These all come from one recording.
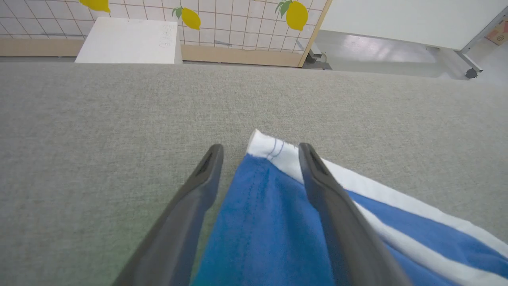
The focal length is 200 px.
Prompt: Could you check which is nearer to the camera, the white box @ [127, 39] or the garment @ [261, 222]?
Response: The garment

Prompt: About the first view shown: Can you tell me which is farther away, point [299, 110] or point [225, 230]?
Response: Point [299, 110]

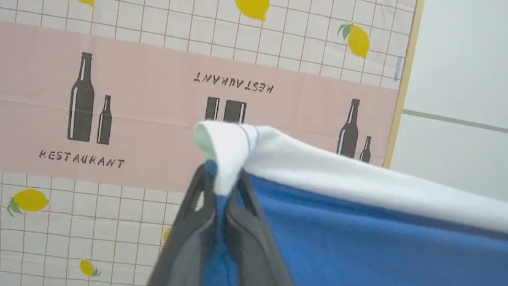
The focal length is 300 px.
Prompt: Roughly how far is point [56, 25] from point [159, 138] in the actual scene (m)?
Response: Roughly 0.296 m

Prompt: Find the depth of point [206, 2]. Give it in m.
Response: Roughly 0.609 m

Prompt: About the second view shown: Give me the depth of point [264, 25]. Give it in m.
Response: Roughly 0.648 m

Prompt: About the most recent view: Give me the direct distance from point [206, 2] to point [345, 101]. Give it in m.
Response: Roughly 0.376 m

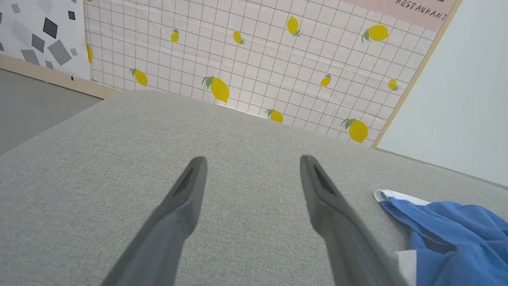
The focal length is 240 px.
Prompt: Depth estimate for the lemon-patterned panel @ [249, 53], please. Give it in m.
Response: Roughly 0.868 m

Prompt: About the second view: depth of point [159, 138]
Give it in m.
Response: Roughly 0.613 m

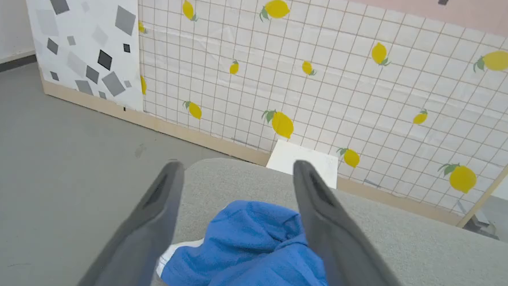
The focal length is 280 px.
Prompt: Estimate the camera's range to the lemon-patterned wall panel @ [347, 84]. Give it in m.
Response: Roughly 0.863 m

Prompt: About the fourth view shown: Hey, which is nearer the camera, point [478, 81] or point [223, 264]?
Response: Point [223, 264]

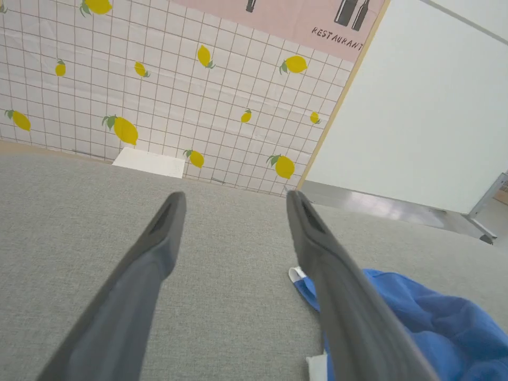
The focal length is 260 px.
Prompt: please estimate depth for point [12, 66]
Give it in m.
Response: Roughly 0.646 m

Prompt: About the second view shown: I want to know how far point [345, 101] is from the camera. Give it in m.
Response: Roughly 0.719 m

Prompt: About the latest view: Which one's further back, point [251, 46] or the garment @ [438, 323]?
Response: Point [251, 46]

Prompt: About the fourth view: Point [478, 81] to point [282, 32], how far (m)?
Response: Roughly 0.536 m

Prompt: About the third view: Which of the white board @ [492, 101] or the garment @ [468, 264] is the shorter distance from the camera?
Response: The garment

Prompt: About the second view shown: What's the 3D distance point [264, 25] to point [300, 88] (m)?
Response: Roughly 0.156 m

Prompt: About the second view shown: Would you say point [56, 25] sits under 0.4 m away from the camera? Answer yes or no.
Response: No

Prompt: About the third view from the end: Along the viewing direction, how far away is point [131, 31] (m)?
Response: Roughly 0.870 m

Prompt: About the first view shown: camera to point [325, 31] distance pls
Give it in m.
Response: Roughly 0.976 m

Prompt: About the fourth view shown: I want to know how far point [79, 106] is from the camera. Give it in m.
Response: Roughly 1.217 m

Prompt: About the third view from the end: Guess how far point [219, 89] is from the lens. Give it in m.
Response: Roughly 0.949 m

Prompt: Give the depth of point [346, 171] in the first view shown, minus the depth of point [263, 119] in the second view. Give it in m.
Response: -0.532 m

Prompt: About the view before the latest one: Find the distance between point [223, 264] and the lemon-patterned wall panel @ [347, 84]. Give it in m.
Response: Roughly 0.728 m

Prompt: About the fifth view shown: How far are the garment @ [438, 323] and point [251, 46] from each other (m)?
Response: Roughly 0.755 m

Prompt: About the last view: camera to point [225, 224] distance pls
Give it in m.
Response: Roughly 0.352 m

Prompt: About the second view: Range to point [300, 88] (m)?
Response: Roughly 0.687 m

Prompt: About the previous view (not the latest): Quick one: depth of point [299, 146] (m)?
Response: Roughly 1.000 m

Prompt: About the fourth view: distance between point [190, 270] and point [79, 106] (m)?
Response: Roughly 1.237 m

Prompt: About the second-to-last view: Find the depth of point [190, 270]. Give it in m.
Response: Roughly 0.273 m

